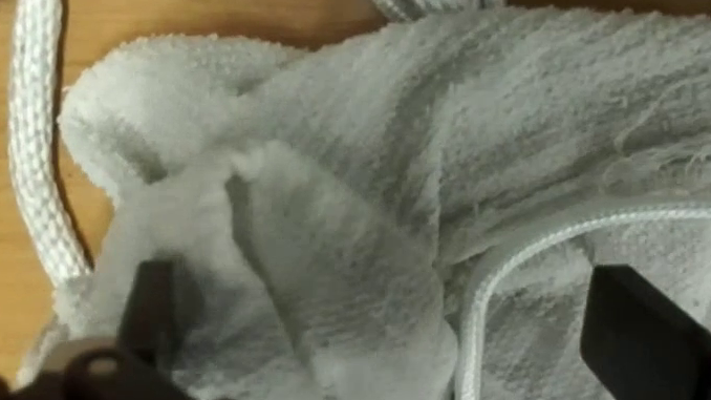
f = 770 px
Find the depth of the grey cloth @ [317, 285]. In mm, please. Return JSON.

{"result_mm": 167}

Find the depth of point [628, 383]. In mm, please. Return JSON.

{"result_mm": 153}

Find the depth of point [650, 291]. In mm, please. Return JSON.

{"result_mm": 152}

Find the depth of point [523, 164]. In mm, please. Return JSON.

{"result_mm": 190}

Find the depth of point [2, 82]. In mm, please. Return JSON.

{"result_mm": 228}

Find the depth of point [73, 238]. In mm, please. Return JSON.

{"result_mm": 242}

